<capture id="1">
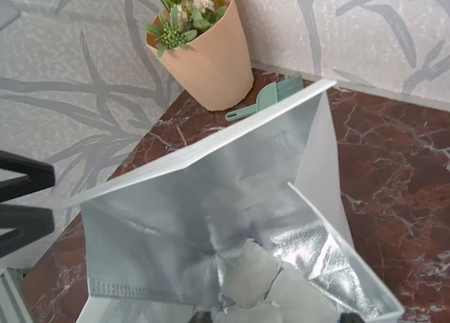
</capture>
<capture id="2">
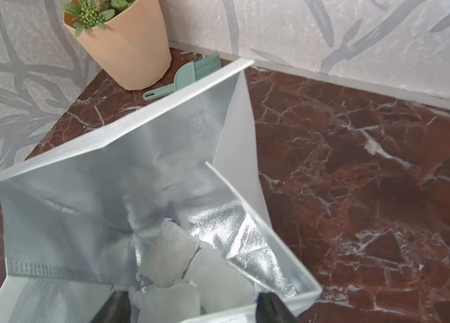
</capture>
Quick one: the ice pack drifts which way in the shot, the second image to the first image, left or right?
right
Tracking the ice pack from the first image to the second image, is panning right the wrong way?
yes
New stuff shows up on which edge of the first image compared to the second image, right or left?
left
